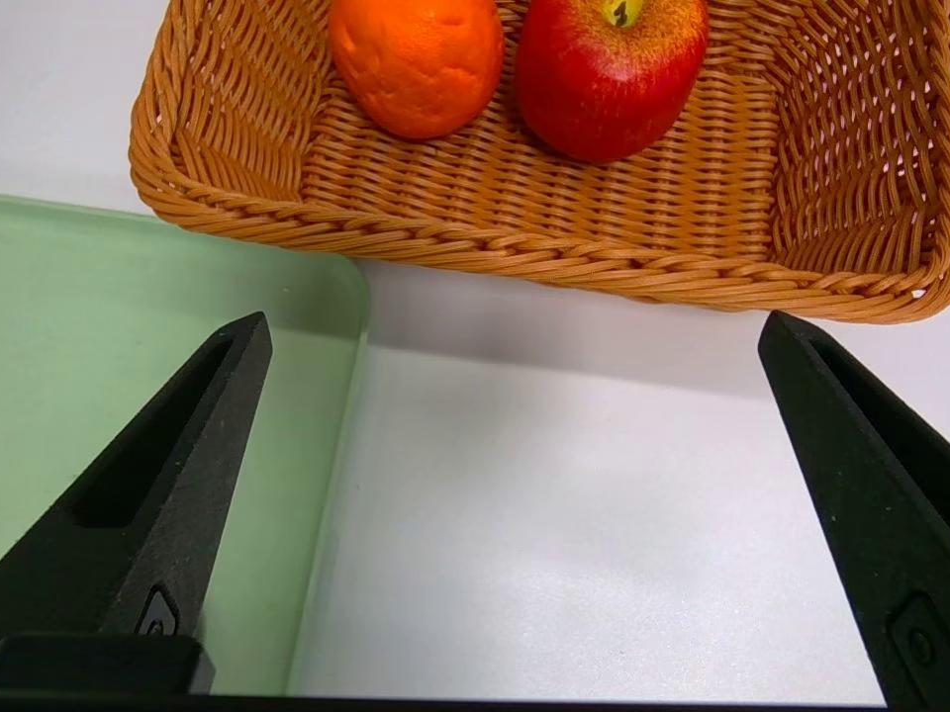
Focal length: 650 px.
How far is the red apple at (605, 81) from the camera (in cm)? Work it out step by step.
True span ≈ 7.2 cm
Edge pixels: (516, 81), (694, 81)
Span in the image = 694 - 516 = 178 px
Distance from the camera = focal length × true span / span in the image = 650 × 7.2 / 178 = 26.3 cm
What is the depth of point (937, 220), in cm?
21.7
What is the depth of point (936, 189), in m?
0.22
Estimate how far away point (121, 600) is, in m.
0.07
